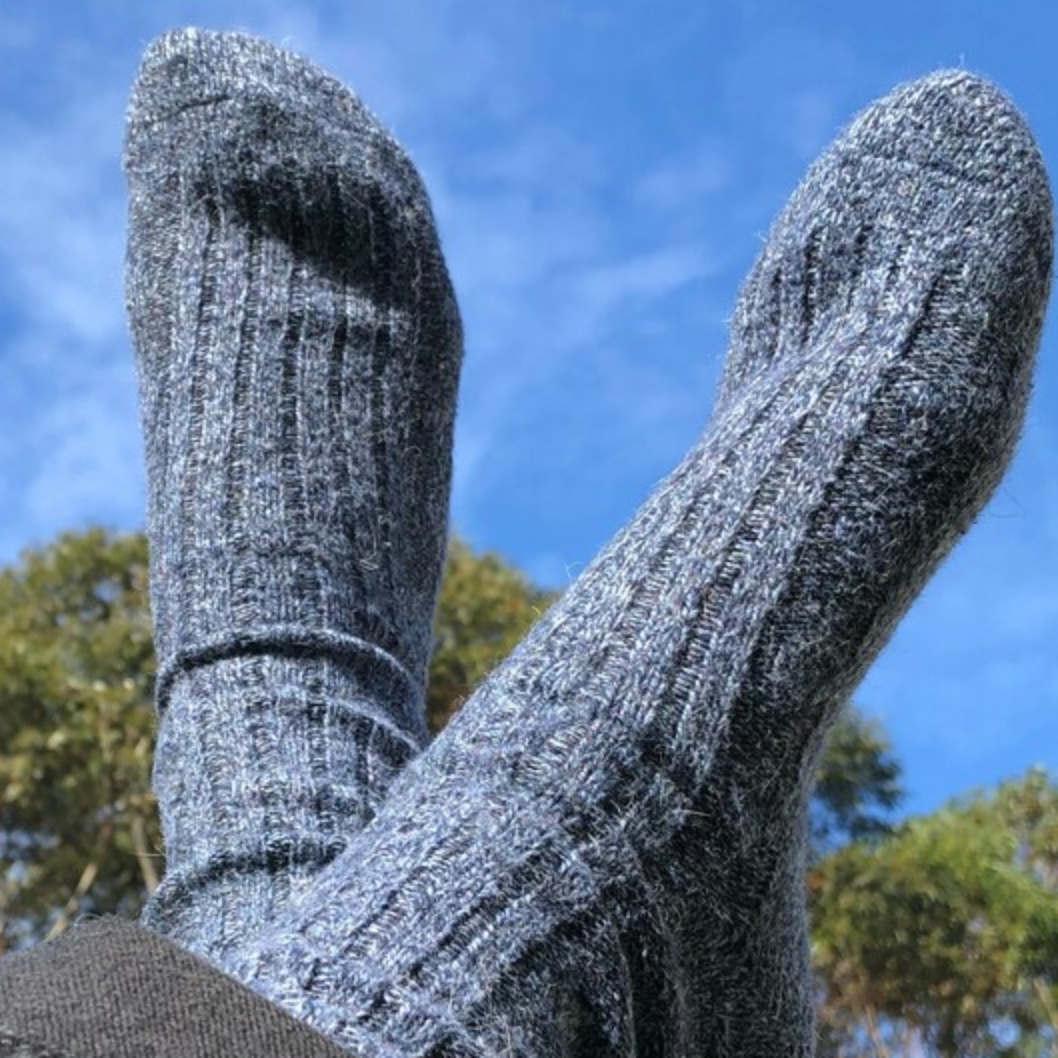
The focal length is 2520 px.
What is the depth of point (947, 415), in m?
0.628
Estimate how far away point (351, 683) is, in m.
0.699
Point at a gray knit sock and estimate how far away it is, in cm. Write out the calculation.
Position in the image: (279, 463)
Opposite edges: (271, 47), (279, 903)
Apparent span = √((279 − 271)² + (903 − 47)²) = 856 px
Actual span ≈ 26.0 cm
Depth = focal length × actual span ÷ apparent span = 2520 × 26.0 ÷ 856 = 76.5 cm
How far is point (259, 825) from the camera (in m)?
0.647
